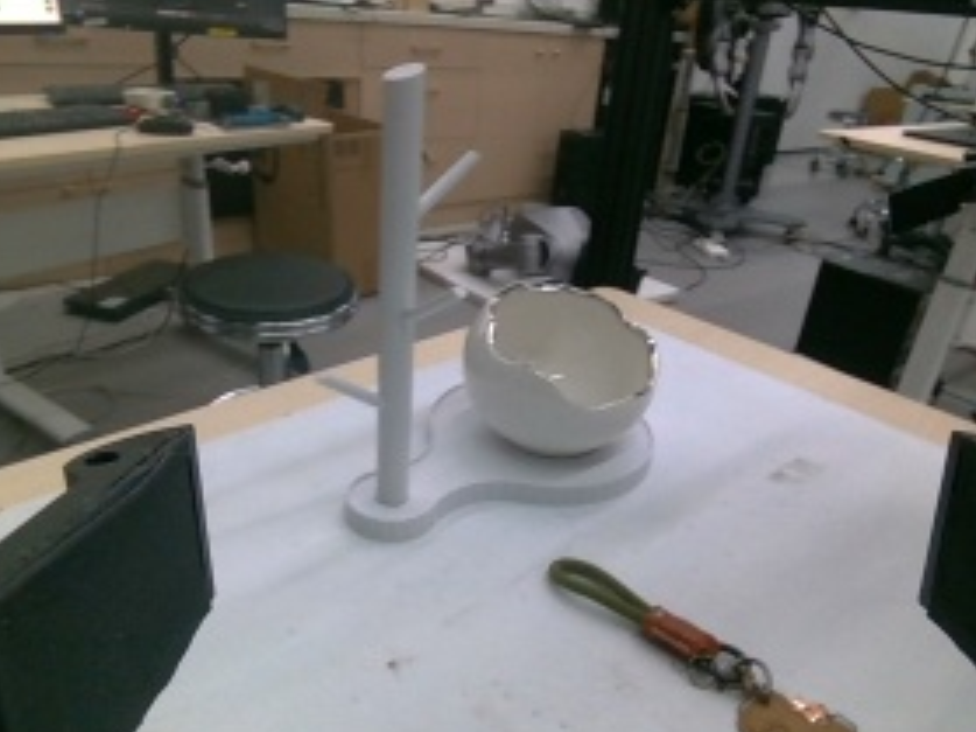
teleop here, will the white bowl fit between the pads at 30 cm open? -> yes
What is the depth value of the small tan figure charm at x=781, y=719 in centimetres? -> 36.1 cm
